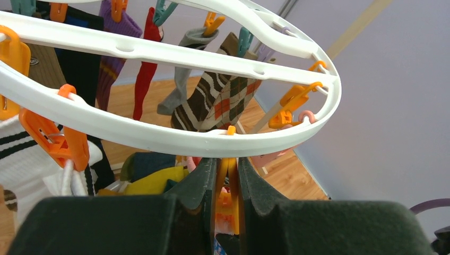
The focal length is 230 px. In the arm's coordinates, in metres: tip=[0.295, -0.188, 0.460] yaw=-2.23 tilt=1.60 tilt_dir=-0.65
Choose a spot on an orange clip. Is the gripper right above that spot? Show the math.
Orange clip: at (14, 50)
Where the gripper would land: (227, 158)
Gap right in the image: about -0.131 m
Gap up in the image: about 0.027 m
Image right, in the arm's axes = (cos(yaw), sin(yaw)) = (cos(-2.23), sin(-2.23)) = (-0.612, -0.790)
Image up, in the arm's axes = (-sin(yaw), cos(yaw)) = (0.790, -0.612)
Move = gap right * image right + gap up * image up = -0.131 * (-0.612, -0.790) + 0.027 * (0.790, -0.612) = (0.102, 0.087) m
Target = tip + move = (0.295, -0.188) + (0.102, 0.087) = (0.397, -0.101) m
Length of the move = sqrt(0.102^2 + 0.087^2) = 0.134 m
Lined up (within 0.02 m)? 0.134 >= 0.02, so no
